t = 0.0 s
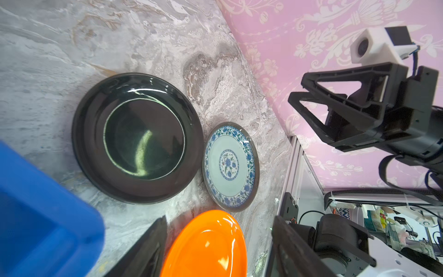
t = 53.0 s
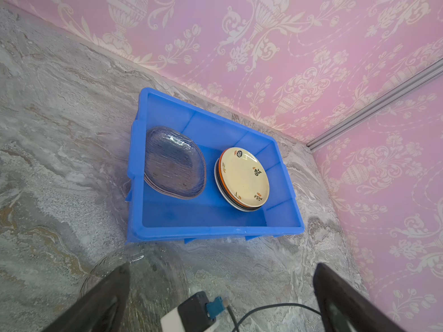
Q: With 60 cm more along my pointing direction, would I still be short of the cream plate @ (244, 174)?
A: no
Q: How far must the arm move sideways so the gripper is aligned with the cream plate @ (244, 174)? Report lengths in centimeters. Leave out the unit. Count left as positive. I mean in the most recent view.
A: -6.1
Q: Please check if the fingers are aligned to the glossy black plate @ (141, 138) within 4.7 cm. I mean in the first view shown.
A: no
